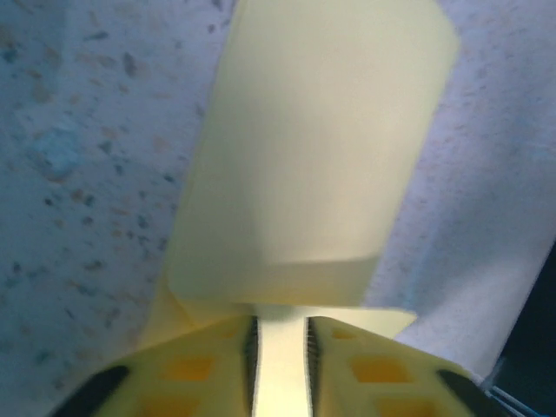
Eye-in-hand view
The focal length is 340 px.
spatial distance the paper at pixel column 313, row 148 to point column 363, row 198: 3.6 cm
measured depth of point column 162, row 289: 8.0 cm
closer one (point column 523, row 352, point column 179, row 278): Point column 179, row 278
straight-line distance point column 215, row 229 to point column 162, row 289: 1.9 cm
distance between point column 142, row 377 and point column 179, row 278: 2.5 cm
